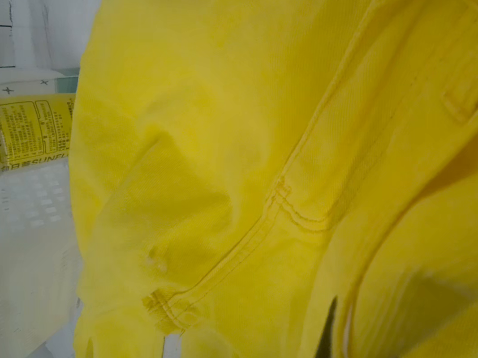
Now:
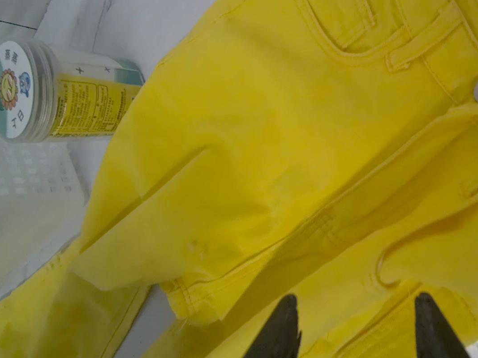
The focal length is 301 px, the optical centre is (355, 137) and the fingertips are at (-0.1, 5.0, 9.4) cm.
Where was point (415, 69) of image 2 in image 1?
out of view
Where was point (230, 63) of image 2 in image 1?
[139, 29]
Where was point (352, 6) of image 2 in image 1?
out of view
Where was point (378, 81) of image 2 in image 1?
out of view
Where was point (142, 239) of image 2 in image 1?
[107, 258]
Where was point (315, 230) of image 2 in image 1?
[277, 212]
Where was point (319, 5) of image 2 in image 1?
out of view
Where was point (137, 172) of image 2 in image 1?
[98, 184]
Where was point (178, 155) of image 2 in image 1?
[133, 155]
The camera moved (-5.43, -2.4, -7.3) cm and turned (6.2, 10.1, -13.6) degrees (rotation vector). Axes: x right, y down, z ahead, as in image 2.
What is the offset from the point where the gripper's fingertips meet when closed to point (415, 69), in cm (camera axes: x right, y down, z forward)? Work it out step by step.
Match in image 1: out of view, so can't triangulate
Depth by eye ≈ 19.9 cm
Right of the camera ≈ 4.0 cm
Down from the camera ≈ -4.3 cm
Offset = (right, down, depth) − fingertips = (4.0, -4.3, 19.9) − (-0.1, 5.0, 9.4) = (4.1, -9.3, 10.5) cm
Is that point where the fingertips would close? no
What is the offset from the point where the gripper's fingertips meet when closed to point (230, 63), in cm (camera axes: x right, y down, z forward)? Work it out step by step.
Match in image 1: (139, 29)
Lens distortion: small
Corrected for the turn = (139, 29) rotated by (-6.2, -10.1, 13.6) degrees = (93, -7)
Parallax in x = 93 − 230 = -137 px
Pixels from centre = 93 − 355 = -262 px
Depth = (focal length × move right − pixels from centre × move ahead) ÷ parallax = (301 × (-5.43) − (-262) × (-7.3)) ÷ (-137) = (-1634.43 − 1912.6) ÷ (-137) = -3547.03 ÷ (-137) = 25.9 cm
Right of the camera ≈ -10.7 cm
Down from the camera ≈ -6.0 cm
Offset = (right, down, depth) − fingertips = (-10.7, -6.0, 25.9) − (-0.1, 5.0, 9.4) = (-10.6, -11.0, 16.5) cm
Is that point where the fingertips would close? no
